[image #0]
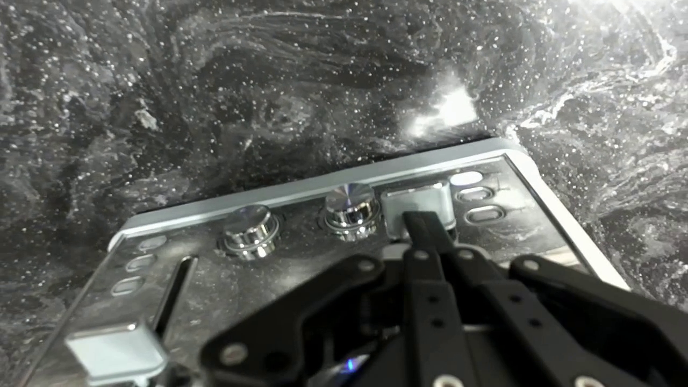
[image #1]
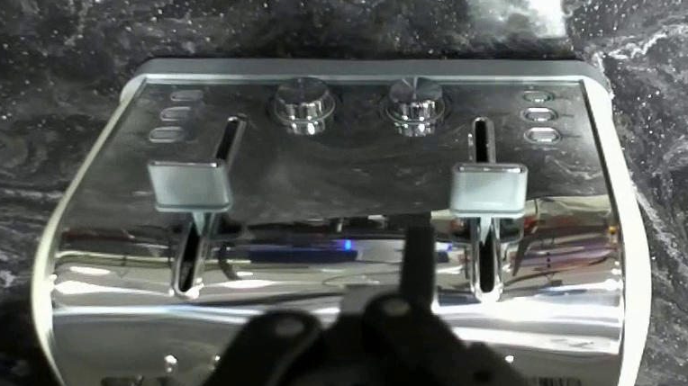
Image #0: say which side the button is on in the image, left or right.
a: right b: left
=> b: left
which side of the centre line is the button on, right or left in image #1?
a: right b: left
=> a: right
